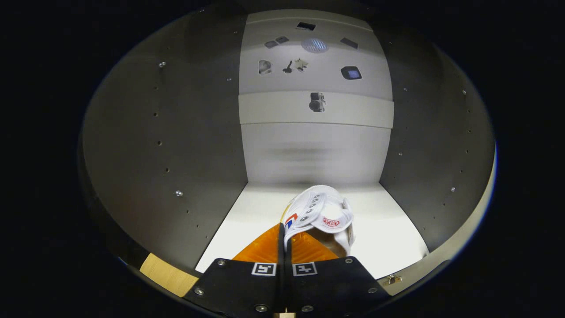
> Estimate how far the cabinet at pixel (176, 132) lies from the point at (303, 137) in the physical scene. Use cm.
23.0 cm
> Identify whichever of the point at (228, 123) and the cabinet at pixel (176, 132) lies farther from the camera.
The point at (228, 123)
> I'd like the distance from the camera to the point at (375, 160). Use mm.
299 mm
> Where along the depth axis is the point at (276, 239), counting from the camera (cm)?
10.6 cm
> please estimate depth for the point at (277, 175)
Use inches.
13.1 in
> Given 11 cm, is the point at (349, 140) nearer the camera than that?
No
